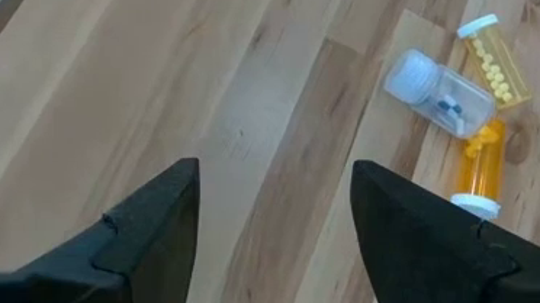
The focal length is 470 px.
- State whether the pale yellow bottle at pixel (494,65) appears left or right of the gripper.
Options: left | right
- right
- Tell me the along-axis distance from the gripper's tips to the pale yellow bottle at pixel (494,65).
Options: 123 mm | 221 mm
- 221 mm
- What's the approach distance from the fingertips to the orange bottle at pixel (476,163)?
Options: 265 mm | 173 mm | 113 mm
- 173 mm
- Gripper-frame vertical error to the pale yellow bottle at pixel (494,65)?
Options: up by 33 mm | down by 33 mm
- down by 33 mm
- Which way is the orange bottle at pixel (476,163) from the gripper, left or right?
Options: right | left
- right
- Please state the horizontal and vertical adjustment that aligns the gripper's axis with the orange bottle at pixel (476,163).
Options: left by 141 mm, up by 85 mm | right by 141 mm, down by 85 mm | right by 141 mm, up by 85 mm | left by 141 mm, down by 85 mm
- right by 141 mm, down by 85 mm
